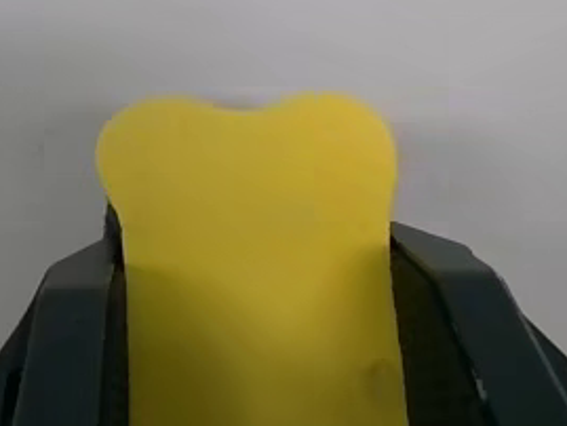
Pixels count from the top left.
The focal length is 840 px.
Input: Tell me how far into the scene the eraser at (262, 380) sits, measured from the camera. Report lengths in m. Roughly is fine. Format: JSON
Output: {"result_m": 0.09}
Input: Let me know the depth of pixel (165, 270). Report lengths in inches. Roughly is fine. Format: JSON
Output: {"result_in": 4}
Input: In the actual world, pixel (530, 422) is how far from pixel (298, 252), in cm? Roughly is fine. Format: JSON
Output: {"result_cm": 3}
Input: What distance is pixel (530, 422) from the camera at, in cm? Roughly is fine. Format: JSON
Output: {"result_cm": 7}
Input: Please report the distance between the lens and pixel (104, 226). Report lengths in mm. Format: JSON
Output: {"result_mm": 99}
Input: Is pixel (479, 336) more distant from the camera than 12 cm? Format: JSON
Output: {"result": false}
